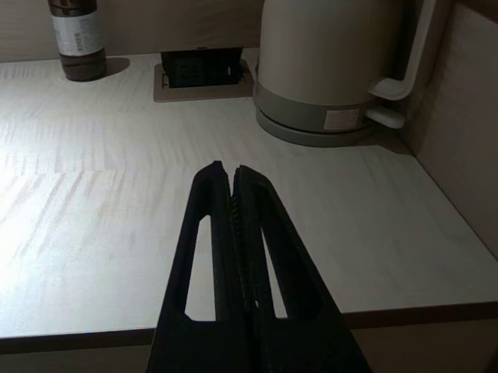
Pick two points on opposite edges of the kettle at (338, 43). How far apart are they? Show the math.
Physical size ≈ 17.0 cm
Opposite edges: (261, 35), (434, 53)
Size in pixels = √((434 - 261)² + (53 - 35)²) = 174 px
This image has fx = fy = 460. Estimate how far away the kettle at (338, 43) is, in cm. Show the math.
Distance from the camera = focal length × physical size / size in pixels = 460 × 17.0 / 174 = 44.9 cm
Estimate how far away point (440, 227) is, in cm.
39.8
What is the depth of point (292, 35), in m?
0.446
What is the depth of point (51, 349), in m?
0.327
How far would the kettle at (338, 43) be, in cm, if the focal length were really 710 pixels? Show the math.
Distance from the camera = focal length × physical size / size in pixels = 710 × 17.0 / 174 = 69.4 cm
